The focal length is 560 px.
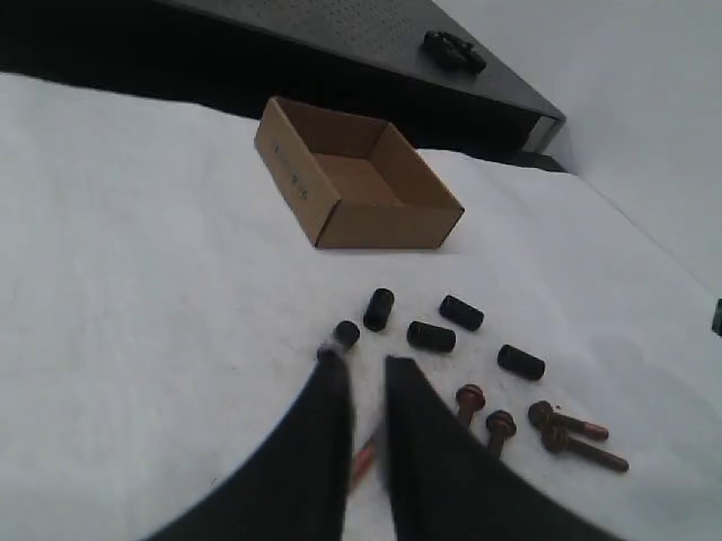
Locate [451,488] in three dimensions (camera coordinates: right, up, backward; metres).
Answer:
(0.011, -0.031, -0.071)

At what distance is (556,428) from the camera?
399 mm

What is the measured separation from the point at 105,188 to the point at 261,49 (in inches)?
12.39

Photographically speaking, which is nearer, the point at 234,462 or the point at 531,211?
the point at 234,462

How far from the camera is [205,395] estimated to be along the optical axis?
1.017ft

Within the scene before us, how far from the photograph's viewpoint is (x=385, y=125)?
0.606 metres

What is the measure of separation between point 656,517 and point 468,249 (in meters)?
0.276

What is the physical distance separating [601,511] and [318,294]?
24.1 cm

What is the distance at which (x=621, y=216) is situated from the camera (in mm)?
857

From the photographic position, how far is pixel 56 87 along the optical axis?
1.553 ft

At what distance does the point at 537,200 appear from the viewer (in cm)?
76.4

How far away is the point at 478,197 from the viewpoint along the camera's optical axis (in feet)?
2.252

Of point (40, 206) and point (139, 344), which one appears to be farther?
point (40, 206)

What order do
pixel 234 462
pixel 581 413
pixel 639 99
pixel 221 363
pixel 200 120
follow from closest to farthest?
1. pixel 234 462
2. pixel 221 363
3. pixel 581 413
4. pixel 200 120
5. pixel 639 99

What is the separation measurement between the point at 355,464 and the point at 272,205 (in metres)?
0.242

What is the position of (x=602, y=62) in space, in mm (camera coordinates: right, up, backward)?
(387, 296, -902)

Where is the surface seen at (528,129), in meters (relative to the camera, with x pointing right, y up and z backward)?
(0.278, 0.196, -0.932)

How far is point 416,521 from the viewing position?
80 mm

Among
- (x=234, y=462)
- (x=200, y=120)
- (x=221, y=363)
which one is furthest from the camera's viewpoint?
(x=200, y=120)

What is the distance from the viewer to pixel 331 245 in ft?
1.523

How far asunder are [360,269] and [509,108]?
53.0 cm

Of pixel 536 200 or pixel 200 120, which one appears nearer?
pixel 200 120
